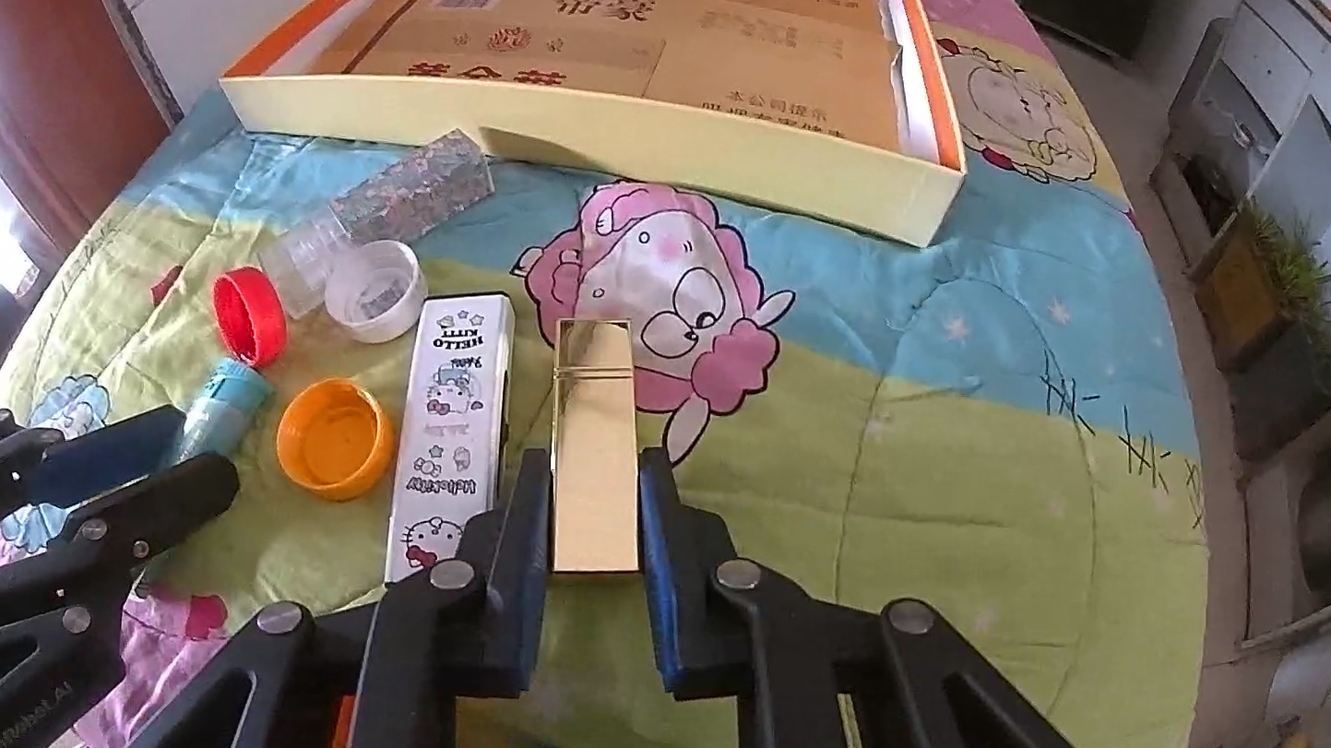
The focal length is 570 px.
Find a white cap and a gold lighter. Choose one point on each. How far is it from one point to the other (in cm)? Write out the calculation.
White cap: at (374, 284), depth ≈ 16.0 cm
Gold lighter: at (595, 450), depth ≈ 11.6 cm
Difference across the image ≈ 7.6 cm
Depth difference = 16.0 - 11.6 = 4.4 cm
Total distance = √(difference across the image² + depth difference²) = √(7.6² + 4.4²) = 8.8 cm
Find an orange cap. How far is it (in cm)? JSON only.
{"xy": [334, 438], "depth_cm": 13.6}
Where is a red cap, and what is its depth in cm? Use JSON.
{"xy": [246, 304], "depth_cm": 14.1}
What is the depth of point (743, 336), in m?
0.148
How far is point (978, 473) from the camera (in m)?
0.120
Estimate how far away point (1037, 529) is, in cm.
10.9
